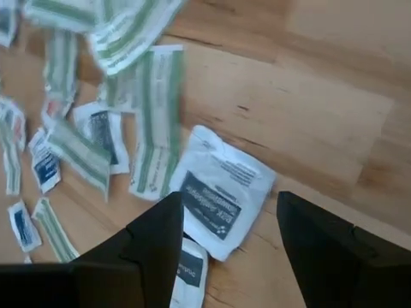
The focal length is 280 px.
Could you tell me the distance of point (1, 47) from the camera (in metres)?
0.27

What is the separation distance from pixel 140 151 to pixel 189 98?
48 mm

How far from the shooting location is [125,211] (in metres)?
0.19

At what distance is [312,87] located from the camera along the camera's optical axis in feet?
0.36

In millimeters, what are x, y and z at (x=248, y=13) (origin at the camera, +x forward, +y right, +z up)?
(122, 19, 62)

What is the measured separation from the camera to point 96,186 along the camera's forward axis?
0.20 meters

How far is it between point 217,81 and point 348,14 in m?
0.06

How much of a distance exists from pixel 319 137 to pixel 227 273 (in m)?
0.09

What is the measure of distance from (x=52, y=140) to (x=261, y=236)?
19.0cm

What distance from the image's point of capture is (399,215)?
3.90 inches

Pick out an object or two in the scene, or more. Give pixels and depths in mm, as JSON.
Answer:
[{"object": "squarish white packet", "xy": [220, 201], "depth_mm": 141}]

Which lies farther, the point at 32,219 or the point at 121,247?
the point at 32,219

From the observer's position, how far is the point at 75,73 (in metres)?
0.20

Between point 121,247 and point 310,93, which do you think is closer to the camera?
point 121,247

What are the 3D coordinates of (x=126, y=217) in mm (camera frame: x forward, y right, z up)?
(189, -54, -43)

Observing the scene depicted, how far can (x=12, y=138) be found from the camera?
277 mm

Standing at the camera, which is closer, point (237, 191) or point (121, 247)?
point (121, 247)

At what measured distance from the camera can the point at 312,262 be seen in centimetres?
7.8
